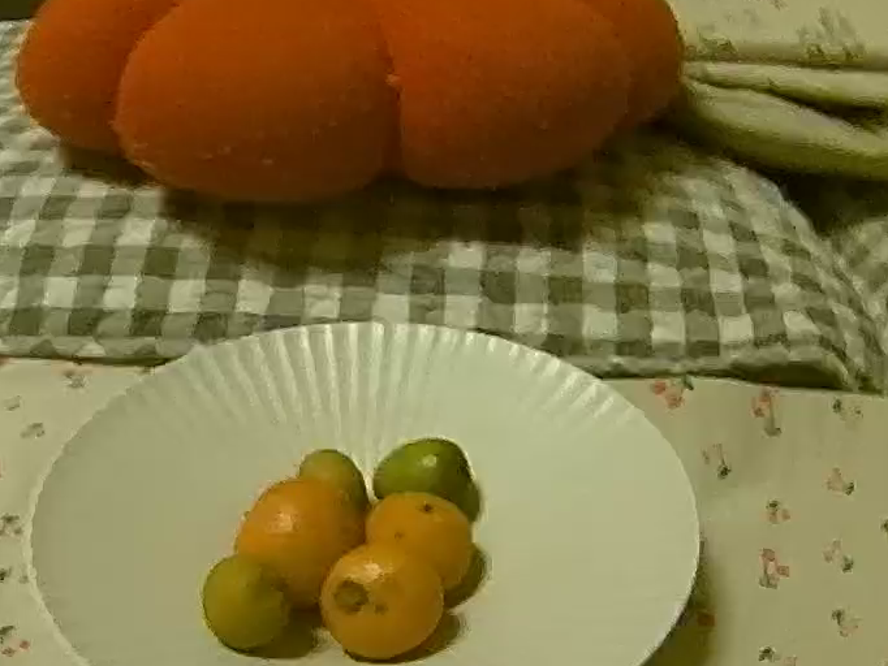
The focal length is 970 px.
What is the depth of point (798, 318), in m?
0.380
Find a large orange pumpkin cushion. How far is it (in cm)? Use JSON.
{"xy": [261, 60], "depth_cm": 38.7}
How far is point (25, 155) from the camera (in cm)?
49.4
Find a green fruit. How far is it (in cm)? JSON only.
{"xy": [246, 606], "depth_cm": 27.3}
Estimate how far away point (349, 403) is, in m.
0.371
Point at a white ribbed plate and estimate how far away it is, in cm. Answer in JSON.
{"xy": [586, 530], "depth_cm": 30.6}
